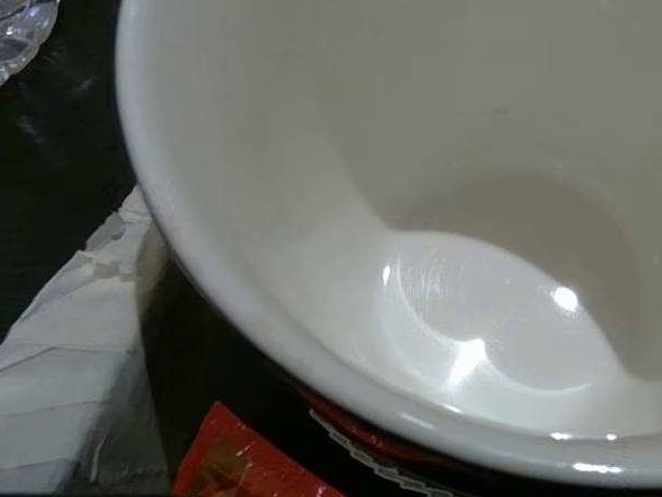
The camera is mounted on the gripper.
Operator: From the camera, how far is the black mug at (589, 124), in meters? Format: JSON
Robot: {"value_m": 0.127}
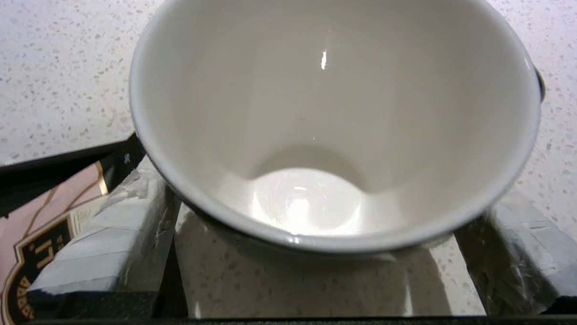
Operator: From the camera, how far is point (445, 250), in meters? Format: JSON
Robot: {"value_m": 0.143}
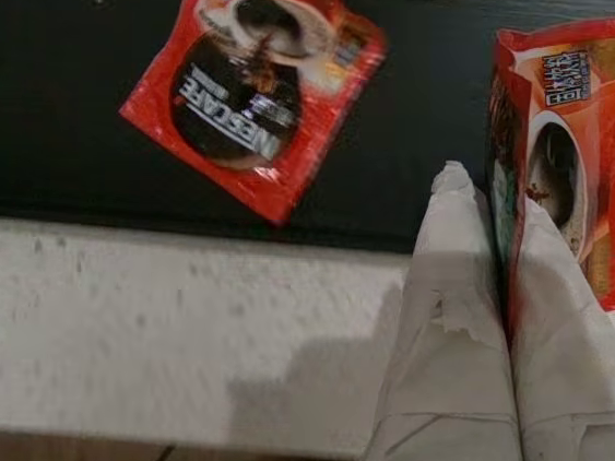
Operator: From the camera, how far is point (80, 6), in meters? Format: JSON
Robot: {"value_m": 0.247}
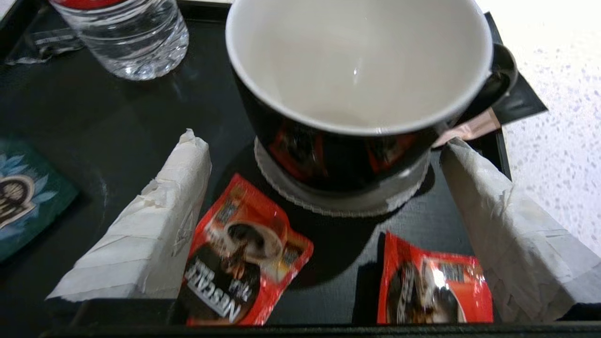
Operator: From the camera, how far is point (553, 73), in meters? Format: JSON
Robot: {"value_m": 0.226}
